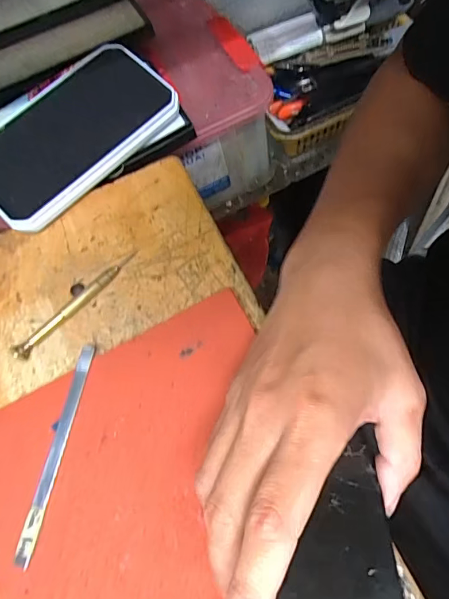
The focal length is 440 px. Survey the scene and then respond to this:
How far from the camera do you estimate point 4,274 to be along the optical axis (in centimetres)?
36.8

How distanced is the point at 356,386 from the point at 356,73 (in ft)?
1.443

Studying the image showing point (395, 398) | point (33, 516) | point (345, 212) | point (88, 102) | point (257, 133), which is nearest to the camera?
point (395, 398)

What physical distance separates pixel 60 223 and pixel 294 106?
1.179 feet

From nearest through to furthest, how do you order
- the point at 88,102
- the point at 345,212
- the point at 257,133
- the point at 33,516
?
the point at 345,212 < the point at 33,516 < the point at 88,102 < the point at 257,133

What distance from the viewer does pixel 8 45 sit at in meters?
0.454

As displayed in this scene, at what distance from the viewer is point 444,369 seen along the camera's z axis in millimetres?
366

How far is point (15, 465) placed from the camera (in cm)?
30.6

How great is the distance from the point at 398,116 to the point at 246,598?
29.9 centimetres

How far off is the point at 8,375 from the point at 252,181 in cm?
34.5

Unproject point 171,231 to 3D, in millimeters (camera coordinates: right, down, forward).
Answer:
(-41, -55, 359)

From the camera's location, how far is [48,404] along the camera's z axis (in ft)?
1.047

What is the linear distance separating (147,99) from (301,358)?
0.917 ft

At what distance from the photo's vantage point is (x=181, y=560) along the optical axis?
0.273 metres

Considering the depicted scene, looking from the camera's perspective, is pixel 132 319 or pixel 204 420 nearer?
pixel 204 420

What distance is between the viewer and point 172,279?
1.127ft

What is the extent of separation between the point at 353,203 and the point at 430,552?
1.110 feet

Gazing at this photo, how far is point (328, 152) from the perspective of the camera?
57.1cm

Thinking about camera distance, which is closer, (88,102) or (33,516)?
(33,516)

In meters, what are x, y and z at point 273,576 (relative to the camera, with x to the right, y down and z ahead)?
(0.019, 0.102, 0.173)

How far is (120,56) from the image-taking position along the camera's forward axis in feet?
1.260

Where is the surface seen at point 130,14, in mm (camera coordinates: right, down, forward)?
(-99, -304, 458)
